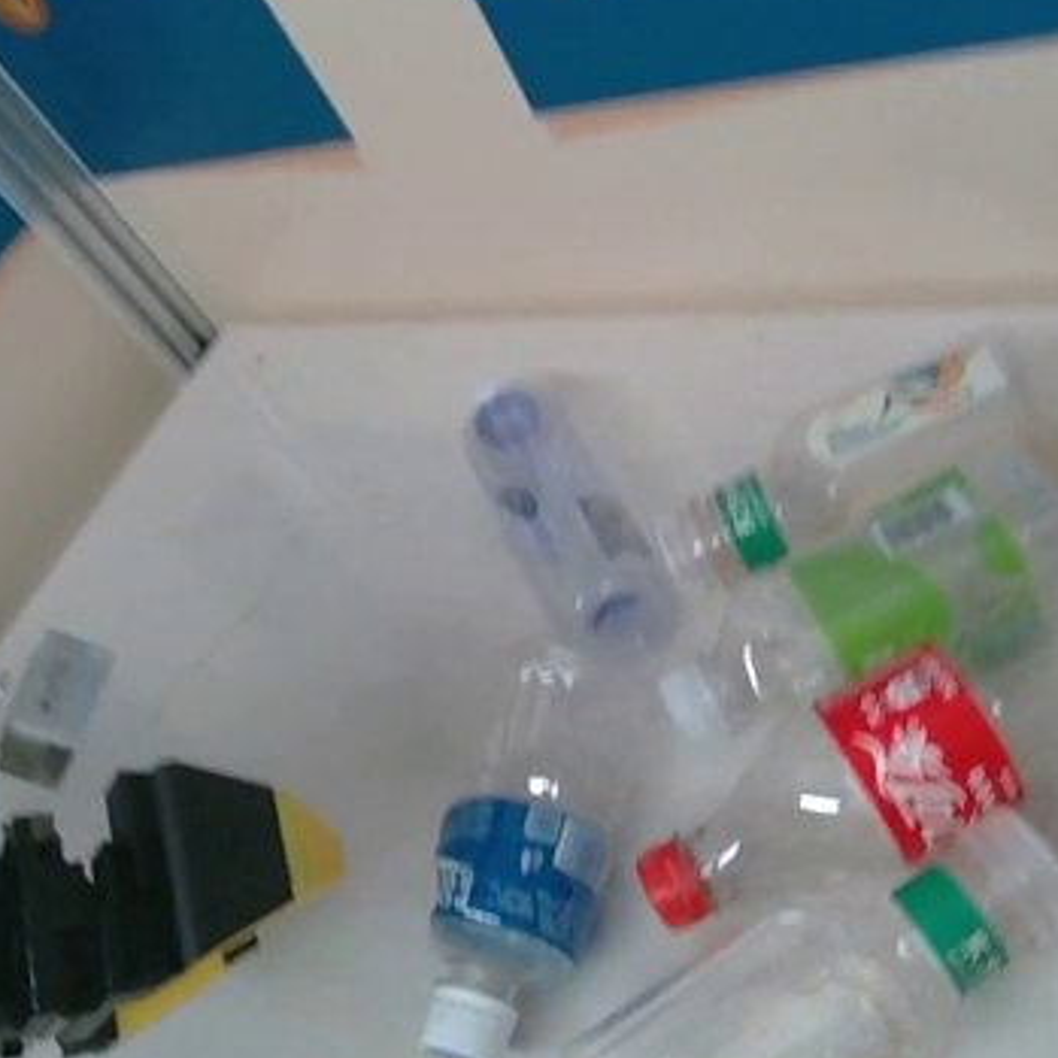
Q: What does the red label near (923, 744) measure across? [inches] Digits only.
A: 1.8
